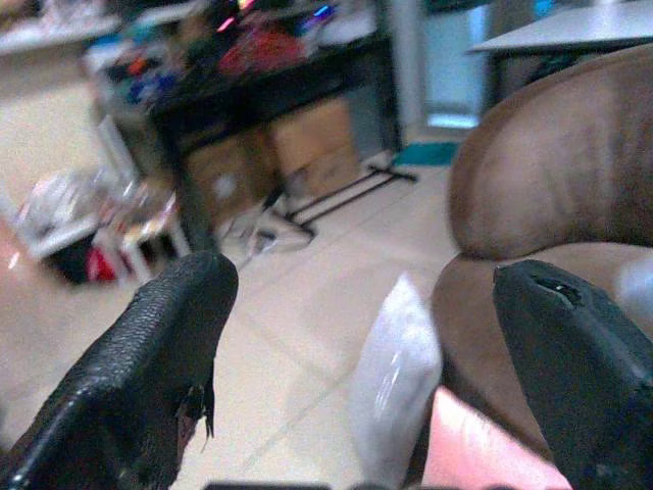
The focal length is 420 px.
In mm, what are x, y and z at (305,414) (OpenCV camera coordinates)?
(-72, 450, 1101)

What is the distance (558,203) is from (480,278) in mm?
238

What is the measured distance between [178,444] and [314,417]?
3.607ft

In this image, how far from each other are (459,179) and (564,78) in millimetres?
319

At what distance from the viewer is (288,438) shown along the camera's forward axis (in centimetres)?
105.0

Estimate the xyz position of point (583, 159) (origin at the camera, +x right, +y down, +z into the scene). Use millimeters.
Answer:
(520, -177, 862)

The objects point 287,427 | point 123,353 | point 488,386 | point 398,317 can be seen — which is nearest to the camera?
point 123,353

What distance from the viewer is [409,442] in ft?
2.639

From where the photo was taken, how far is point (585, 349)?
69 mm

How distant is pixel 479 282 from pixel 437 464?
0.354 meters

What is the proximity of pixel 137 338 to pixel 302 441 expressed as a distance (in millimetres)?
1081

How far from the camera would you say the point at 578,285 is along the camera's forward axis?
0.255ft

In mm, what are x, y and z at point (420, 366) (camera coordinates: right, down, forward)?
(153, 212, 723)

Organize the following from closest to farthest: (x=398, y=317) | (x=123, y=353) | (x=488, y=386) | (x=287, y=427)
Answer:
1. (x=123, y=353)
2. (x=488, y=386)
3. (x=398, y=317)
4. (x=287, y=427)

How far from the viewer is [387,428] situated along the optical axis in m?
0.805

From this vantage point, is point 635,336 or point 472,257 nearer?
point 635,336

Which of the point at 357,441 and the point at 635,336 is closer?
the point at 635,336

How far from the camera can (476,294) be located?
81.4 centimetres

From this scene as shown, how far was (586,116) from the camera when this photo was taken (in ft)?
2.804

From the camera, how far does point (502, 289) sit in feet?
0.322

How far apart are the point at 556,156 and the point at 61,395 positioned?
3.181 feet

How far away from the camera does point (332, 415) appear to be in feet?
3.555

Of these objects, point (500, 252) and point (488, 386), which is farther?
point (500, 252)
